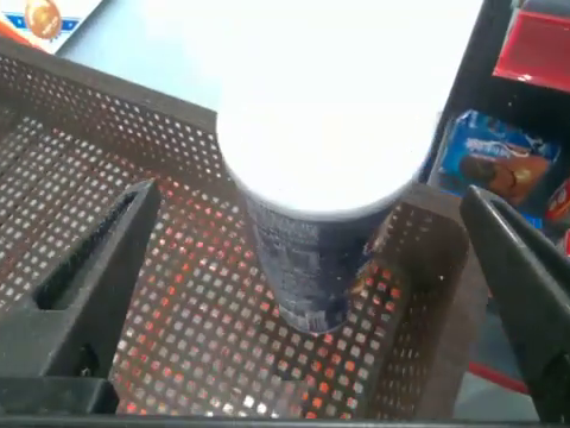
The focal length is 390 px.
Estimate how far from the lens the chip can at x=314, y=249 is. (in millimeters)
about 141 mm
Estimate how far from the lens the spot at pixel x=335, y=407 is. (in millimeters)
about 275 mm
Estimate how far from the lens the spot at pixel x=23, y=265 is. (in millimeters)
about 333 mm
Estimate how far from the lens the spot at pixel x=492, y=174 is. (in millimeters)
about 581 mm
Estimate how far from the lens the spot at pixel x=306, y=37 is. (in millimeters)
about 131 mm
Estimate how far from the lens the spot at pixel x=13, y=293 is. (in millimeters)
about 323 mm
